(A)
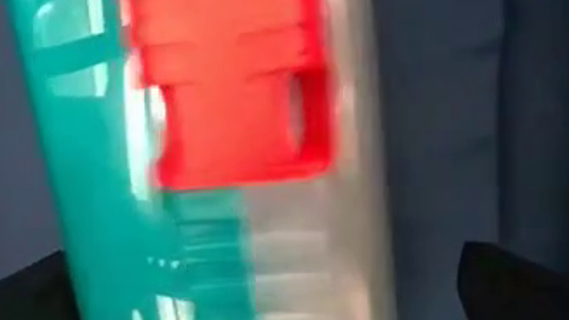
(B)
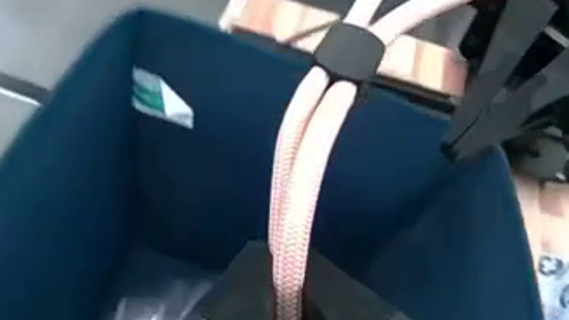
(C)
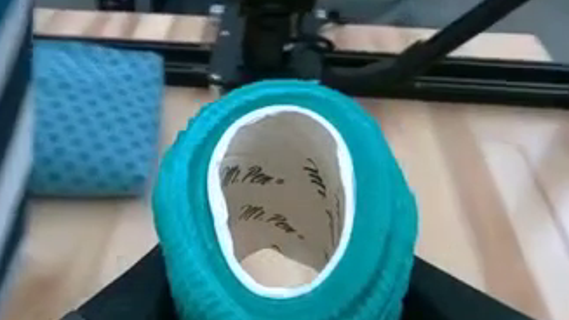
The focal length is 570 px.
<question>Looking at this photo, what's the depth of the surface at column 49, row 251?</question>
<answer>0.430 metres</answer>
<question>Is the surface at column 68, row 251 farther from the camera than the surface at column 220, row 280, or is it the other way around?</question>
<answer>the surface at column 68, row 251</answer>
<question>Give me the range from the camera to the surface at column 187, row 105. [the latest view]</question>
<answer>0.611 metres</answer>
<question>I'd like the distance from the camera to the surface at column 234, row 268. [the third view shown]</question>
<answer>0.078 metres</answer>
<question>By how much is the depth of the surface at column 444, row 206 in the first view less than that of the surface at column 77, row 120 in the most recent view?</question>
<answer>0.284 metres</answer>
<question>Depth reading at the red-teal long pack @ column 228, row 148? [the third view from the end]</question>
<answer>0.070 metres</answer>
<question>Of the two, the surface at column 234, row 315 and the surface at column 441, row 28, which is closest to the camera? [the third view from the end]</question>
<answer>the surface at column 234, row 315</answer>
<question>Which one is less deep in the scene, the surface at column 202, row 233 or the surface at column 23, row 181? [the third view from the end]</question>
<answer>the surface at column 202, row 233</answer>
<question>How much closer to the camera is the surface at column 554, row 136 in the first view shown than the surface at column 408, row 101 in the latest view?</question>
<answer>0.474 metres</answer>
